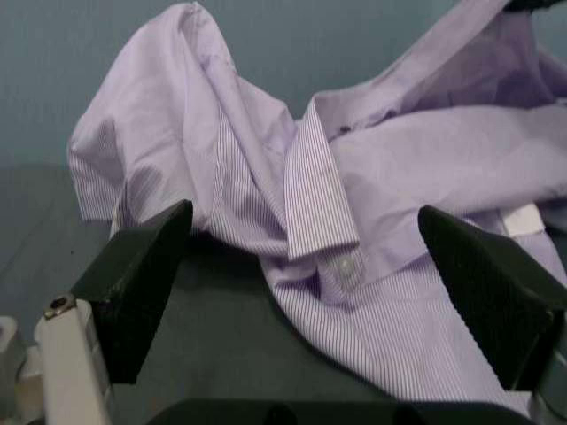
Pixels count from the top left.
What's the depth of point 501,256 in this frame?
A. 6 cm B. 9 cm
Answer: B
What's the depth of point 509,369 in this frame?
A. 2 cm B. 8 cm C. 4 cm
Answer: B
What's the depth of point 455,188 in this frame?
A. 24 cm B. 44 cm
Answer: A
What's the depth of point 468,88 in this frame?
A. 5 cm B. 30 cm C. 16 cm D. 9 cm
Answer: B
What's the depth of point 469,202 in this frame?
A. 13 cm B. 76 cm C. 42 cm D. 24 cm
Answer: D
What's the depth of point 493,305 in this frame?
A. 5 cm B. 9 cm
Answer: B
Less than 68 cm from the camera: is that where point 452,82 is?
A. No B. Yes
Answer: B
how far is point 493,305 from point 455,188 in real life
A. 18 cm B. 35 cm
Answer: A
